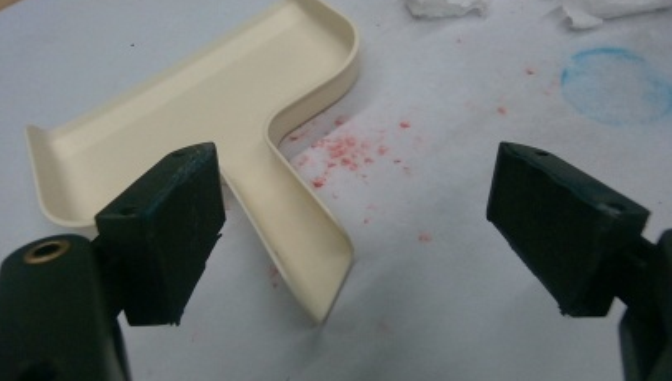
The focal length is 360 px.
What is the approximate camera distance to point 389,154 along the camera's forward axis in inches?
6.55

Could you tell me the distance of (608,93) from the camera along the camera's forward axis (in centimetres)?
16.3

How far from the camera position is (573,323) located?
0.121 metres

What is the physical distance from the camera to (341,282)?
0.140 metres

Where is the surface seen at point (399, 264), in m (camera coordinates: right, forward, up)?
(0.025, 0.140, -0.029)

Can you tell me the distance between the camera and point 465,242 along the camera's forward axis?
14.0cm

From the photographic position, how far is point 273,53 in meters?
0.215

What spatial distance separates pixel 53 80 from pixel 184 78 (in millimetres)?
102

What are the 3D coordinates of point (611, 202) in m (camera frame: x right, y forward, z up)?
(0.053, 0.068, -0.002)

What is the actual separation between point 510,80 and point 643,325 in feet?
0.465

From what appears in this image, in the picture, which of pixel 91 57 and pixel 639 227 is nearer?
pixel 639 227

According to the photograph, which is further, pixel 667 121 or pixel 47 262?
pixel 667 121

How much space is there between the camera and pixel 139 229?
67 mm

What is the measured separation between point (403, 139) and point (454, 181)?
3.1 cm

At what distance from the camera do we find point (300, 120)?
7.03 inches

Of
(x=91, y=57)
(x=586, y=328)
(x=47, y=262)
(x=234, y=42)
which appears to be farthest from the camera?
(x=91, y=57)

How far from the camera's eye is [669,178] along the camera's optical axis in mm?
140

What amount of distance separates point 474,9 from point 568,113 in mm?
88

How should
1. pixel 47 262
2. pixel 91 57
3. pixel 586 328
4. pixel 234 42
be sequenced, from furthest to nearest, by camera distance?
pixel 91 57 > pixel 234 42 > pixel 586 328 > pixel 47 262

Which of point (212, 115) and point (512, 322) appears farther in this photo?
point (212, 115)

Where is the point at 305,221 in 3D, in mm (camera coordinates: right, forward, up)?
(-13, 156, -13)

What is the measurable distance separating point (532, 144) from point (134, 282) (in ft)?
0.515

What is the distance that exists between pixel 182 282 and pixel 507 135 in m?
0.145
